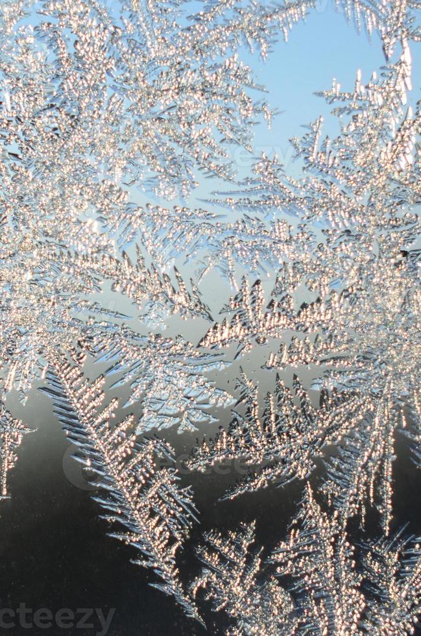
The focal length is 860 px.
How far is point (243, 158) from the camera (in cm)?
12.5
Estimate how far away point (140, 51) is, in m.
0.122
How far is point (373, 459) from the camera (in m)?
0.130
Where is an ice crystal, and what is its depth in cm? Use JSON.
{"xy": [126, 476], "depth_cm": 12.8}
